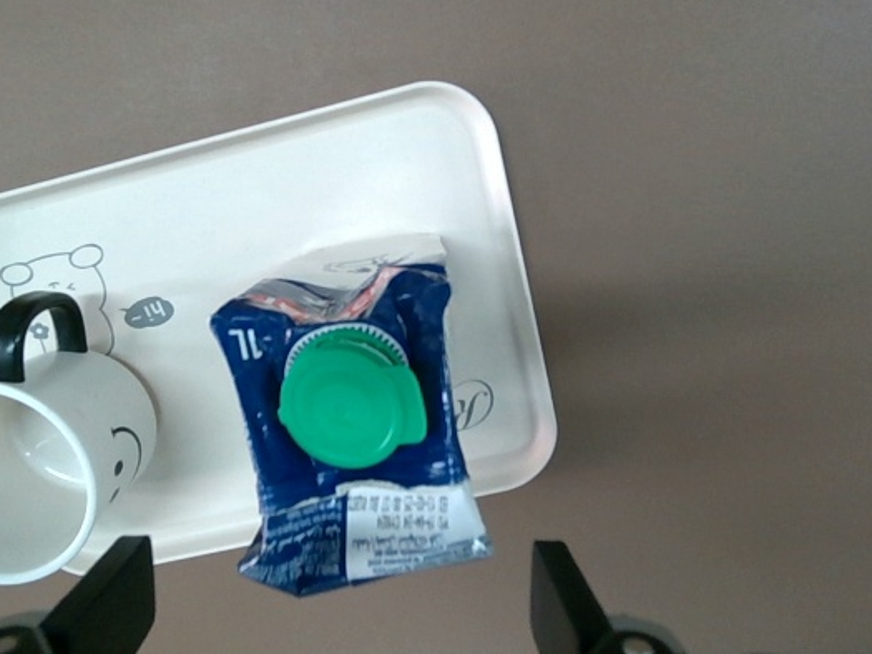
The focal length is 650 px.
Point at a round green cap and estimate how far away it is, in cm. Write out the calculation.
Position in the image: (351, 402)
Opposite edges: (315, 332), (379, 461)
Size in pixels = √((379 − 315)² + (461 − 332)²) = 144 px
True size ≈ 3.4 cm
Distance = focal length × true size ÷ size in pixels = 650 × 3.4 ÷ 144 = 15.3 cm
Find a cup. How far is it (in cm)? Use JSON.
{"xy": [5, 465], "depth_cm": 34.8}
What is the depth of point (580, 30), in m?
0.320
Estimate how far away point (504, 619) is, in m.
0.384
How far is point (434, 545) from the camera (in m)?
0.154
